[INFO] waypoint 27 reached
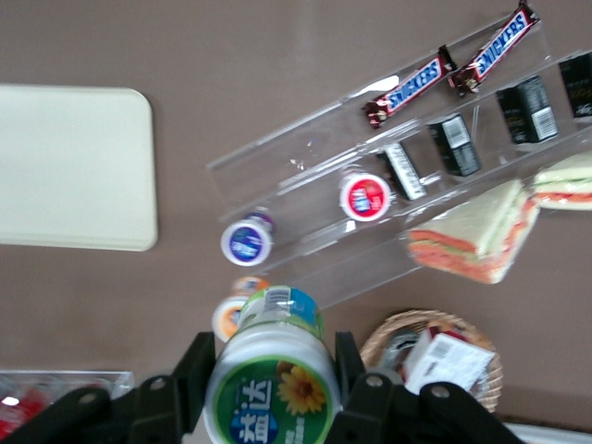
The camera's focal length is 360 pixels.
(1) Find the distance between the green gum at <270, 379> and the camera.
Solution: 13.6 centimetres
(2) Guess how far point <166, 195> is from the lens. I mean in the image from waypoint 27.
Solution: 59.8 centimetres
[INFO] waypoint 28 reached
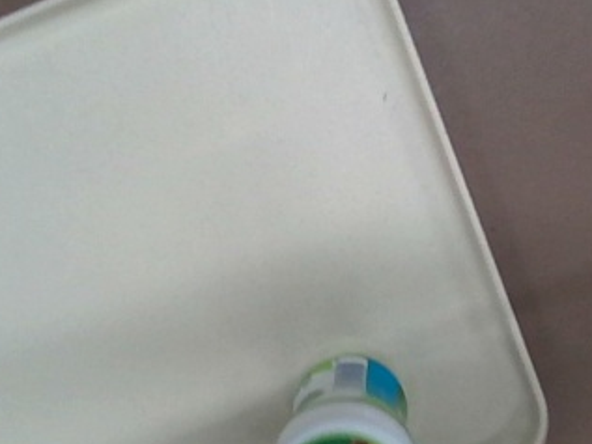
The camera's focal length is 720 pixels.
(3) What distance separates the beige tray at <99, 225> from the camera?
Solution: 33.1 centimetres
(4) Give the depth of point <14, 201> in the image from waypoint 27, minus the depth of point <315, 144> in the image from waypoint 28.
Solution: 29.7 centimetres
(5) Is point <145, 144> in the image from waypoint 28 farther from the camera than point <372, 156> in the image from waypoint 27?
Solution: no
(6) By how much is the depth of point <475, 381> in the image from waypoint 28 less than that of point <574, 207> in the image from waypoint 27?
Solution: 7.0 centimetres
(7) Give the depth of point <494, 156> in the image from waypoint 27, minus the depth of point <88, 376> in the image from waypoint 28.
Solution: 20.6 centimetres
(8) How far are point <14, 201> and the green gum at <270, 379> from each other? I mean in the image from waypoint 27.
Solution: 68.9 centimetres
